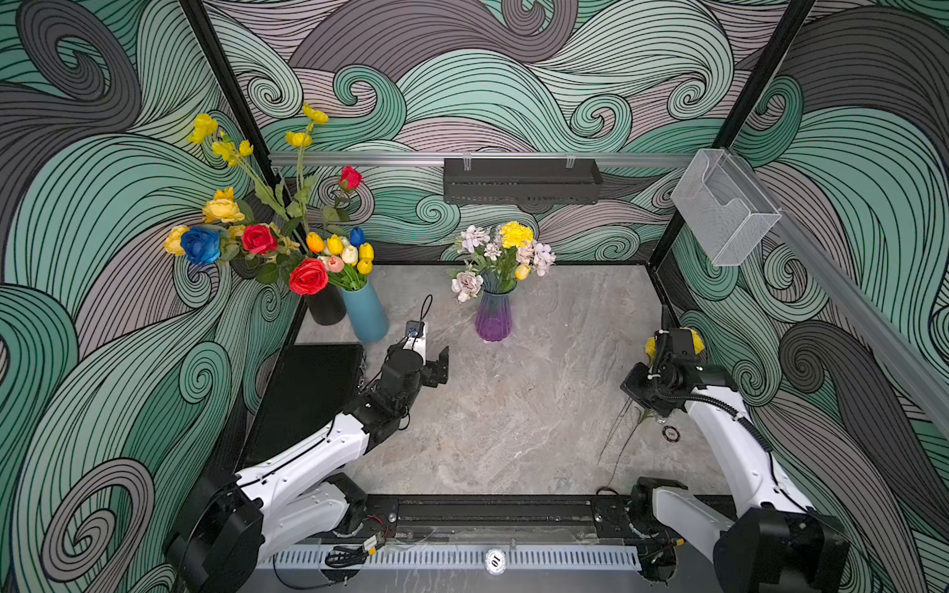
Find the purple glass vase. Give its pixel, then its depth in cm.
(492, 325), 99.1 cm
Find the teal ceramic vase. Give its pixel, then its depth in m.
(368, 316), 0.951 m
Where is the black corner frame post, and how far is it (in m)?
(662, 248), 1.214 m
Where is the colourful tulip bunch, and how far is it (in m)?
(348, 260), 0.772 m
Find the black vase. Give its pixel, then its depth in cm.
(331, 308), 104.4 cm
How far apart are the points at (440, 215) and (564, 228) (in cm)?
40.7
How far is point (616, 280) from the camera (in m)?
1.193
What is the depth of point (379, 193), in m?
1.080
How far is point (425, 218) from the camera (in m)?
1.149
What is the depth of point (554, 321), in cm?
108.8
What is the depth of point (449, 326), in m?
1.075
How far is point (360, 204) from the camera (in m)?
1.110
